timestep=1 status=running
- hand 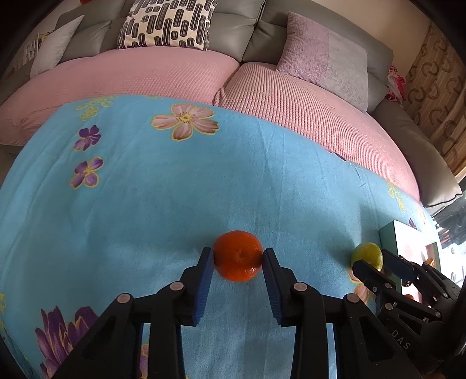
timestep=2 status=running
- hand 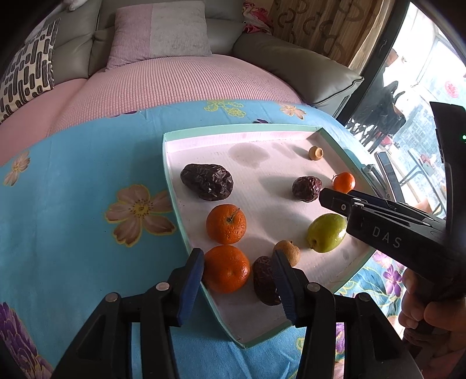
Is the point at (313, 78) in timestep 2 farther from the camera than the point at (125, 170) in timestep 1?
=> yes
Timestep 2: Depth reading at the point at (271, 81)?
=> about 45.9 centimetres
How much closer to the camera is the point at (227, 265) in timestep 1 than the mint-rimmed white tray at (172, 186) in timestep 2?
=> 4.5 centimetres
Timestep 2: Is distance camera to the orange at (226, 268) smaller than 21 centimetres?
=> yes
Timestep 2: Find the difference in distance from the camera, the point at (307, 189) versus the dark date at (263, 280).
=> about 6.3 centimetres
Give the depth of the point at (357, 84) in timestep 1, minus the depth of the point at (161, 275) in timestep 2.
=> 30.4 centimetres
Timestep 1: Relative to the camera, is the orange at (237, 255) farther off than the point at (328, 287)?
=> no
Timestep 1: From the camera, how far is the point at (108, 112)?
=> about 18.5 centimetres
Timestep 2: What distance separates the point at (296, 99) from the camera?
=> about 47.5 centimetres
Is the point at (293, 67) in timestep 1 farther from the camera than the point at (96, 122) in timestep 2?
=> yes
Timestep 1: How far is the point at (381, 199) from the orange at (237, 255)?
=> about 30.5 centimetres
